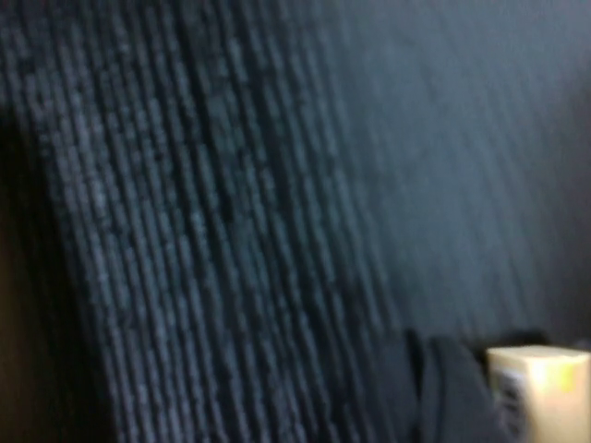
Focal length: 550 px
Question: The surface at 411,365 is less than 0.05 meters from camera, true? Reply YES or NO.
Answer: NO.

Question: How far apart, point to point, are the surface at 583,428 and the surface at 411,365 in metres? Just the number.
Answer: 0.034

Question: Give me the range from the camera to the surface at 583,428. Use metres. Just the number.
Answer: 0.103

